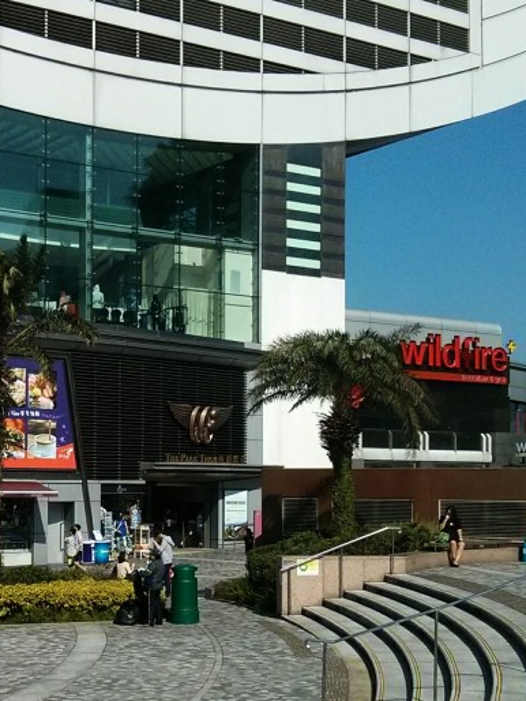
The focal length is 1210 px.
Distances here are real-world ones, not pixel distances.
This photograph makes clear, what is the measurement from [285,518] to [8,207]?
1941 centimetres

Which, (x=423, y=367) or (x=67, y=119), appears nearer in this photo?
(x=67, y=119)

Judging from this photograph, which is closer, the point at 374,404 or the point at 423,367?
the point at 374,404

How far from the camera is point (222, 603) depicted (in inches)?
1232

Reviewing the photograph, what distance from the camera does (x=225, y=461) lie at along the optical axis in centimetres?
5389

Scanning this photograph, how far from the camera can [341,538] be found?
30.4m

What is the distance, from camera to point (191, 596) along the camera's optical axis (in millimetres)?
26868

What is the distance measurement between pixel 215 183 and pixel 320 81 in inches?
278

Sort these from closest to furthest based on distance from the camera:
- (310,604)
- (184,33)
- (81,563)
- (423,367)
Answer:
(310,604), (81,563), (184,33), (423,367)

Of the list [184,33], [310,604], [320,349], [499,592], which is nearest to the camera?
[499,592]

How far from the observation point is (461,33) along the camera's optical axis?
62.9m

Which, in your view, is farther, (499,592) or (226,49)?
(226,49)

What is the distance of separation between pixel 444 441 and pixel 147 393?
20810 millimetres

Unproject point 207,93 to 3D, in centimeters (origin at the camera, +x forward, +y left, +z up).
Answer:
(5501, 250, 1143)

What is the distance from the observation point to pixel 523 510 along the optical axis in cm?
3285

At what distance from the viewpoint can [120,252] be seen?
51.9m

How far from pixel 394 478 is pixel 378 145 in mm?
28831

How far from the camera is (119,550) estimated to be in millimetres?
42151

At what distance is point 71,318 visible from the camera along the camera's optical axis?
1220 inches

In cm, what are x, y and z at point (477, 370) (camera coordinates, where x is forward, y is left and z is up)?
(6694, -1163, -112)

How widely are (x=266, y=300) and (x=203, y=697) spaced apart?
38.8m

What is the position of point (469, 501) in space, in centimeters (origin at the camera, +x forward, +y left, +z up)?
(3343, -564, -414)

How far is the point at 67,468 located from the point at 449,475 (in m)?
18.8
